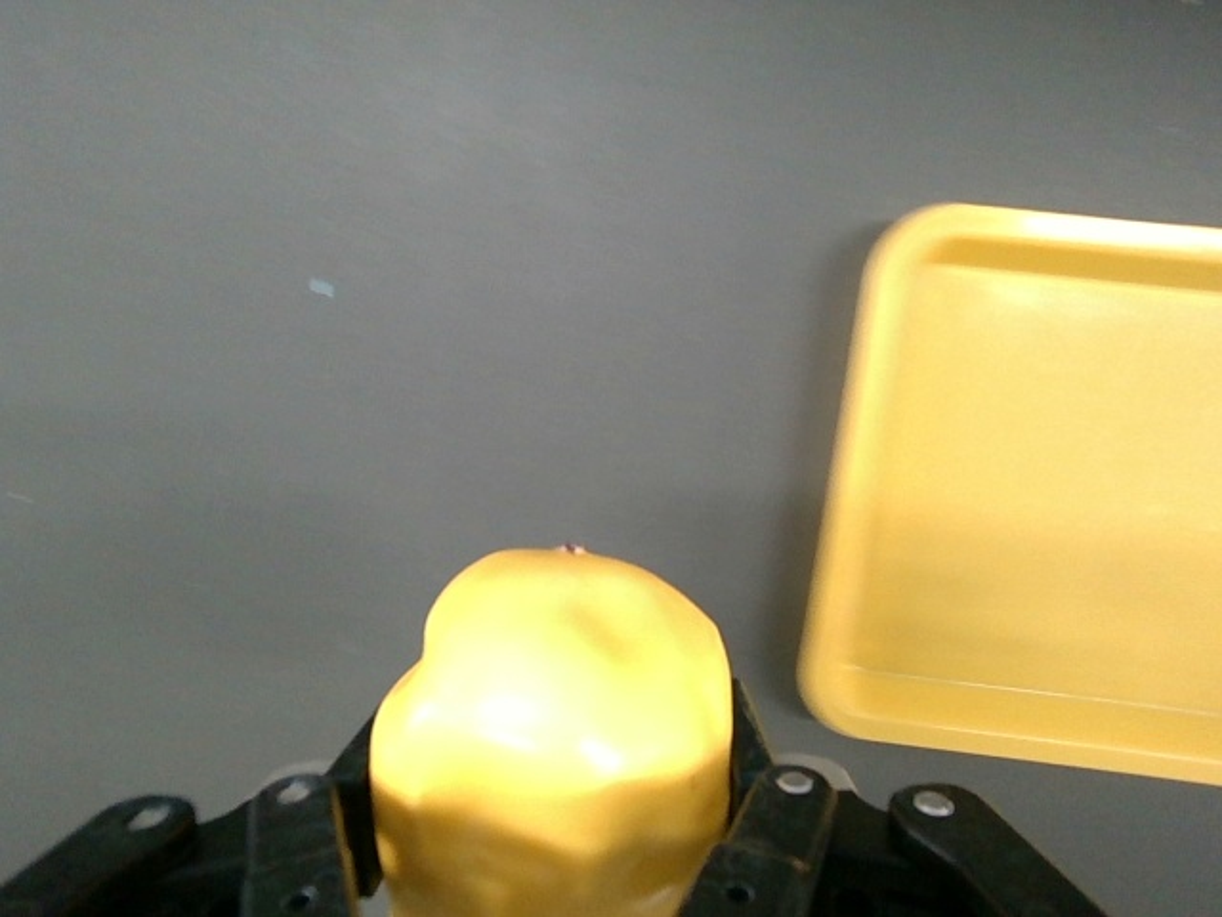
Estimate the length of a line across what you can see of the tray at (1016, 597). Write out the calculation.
Physical size ≈ 26.0 cm
Opposite edges: (1007, 756), (1059, 214)
Apparent size = √((1059 - 1007)² + (756 - 214)²) = 544 px
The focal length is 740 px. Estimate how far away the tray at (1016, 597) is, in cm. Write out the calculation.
Depth = focal length × physical size / apparent size = 740 × 26.0 / 544 = 35.4 cm
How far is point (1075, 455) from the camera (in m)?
0.364
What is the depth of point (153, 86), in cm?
36.6
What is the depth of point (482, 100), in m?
0.356
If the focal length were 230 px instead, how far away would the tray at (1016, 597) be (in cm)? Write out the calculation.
Depth = focal length × physical size / apparent size = 230 × 26.0 / 544 = 11.0 cm
